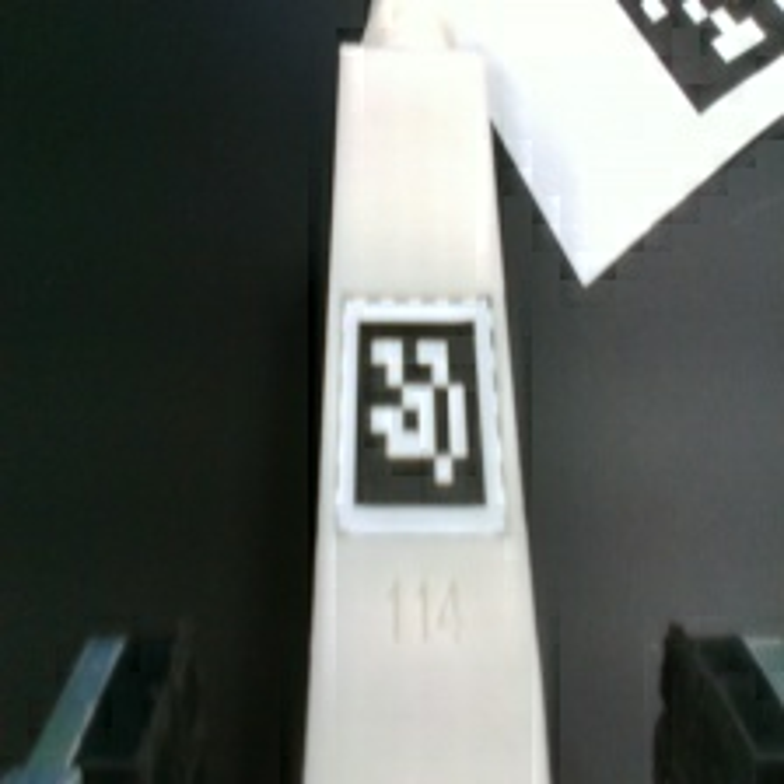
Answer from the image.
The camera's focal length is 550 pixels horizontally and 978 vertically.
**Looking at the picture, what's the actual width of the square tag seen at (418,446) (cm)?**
2.4 cm

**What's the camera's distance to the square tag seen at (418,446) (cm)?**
8.6 cm

